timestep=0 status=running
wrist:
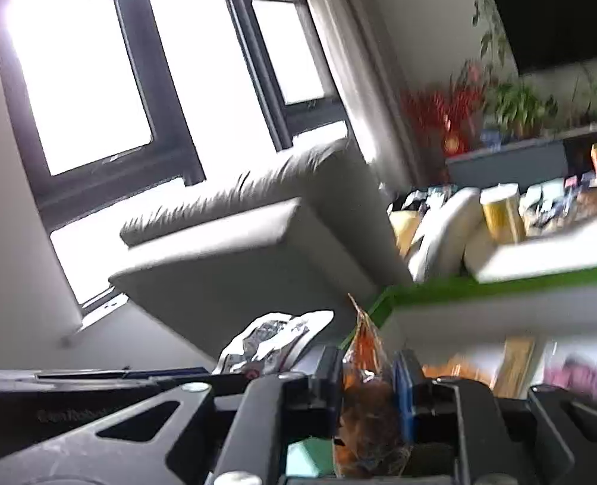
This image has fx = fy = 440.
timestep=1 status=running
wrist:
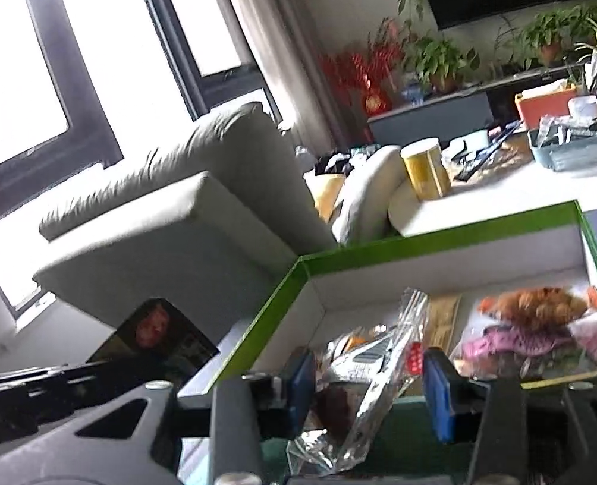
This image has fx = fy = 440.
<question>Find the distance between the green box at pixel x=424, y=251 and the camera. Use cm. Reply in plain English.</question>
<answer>The distance from the camera to the green box at pixel x=424, y=251 comes out to 39.3 cm.</answer>
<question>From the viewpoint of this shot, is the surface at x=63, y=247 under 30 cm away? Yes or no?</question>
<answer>no</answer>
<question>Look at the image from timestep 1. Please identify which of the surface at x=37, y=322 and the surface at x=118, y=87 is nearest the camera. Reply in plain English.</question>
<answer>Of the surface at x=37, y=322 and the surface at x=118, y=87, the camera is closer to the surface at x=37, y=322.</answer>
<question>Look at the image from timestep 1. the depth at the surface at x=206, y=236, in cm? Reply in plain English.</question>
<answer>The surface at x=206, y=236 lies at roughly 58.1 cm from the camera.</answer>
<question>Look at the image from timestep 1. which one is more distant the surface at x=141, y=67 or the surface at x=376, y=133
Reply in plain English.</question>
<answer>Of the pair the surface at x=141, y=67 and the surface at x=376, y=133, the one farther out is the surface at x=376, y=133.</answer>
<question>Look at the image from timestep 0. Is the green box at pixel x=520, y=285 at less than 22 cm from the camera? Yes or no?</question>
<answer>no</answer>
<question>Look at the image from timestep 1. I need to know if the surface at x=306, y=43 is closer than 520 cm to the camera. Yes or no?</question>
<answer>yes</answer>
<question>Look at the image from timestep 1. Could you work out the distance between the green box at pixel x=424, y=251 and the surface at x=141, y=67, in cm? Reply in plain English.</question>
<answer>The real-world distance between the green box at pixel x=424, y=251 and the surface at x=141, y=67 is approximately 177.3 cm.</answer>
